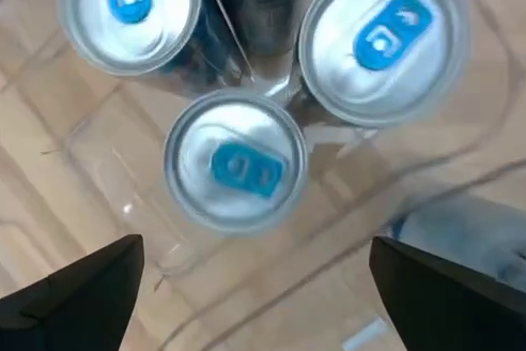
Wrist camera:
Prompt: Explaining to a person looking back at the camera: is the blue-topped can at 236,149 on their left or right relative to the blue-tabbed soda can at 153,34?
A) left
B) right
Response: A

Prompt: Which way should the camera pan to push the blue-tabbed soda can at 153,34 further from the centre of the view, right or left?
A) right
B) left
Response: A

